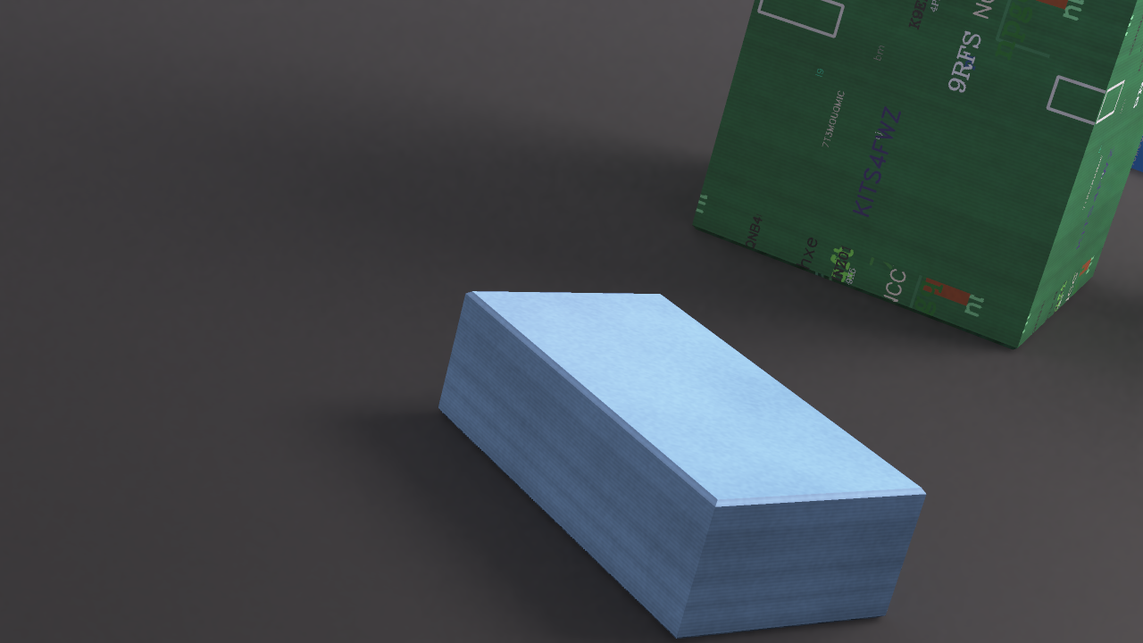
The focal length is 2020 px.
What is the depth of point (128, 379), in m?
0.272
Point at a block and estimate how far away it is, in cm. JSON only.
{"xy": [679, 462], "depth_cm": 24.2}
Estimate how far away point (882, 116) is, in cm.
37.7
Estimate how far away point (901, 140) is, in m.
0.376
